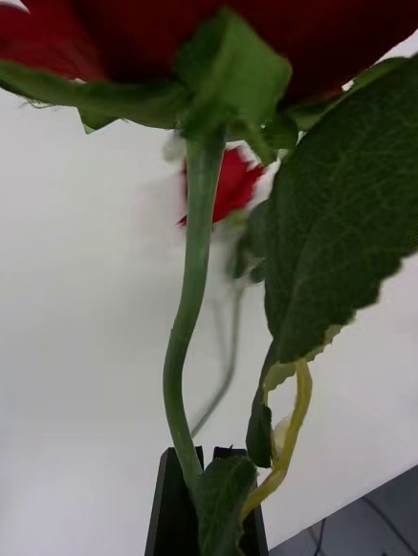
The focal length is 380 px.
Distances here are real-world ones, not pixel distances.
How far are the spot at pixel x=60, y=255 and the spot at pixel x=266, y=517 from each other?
They're about 15.0 inches apart.

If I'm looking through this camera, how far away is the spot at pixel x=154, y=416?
Depth: 14.9 inches.

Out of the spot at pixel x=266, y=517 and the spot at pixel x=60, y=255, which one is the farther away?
The spot at pixel x=266, y=517 is the more distant one.

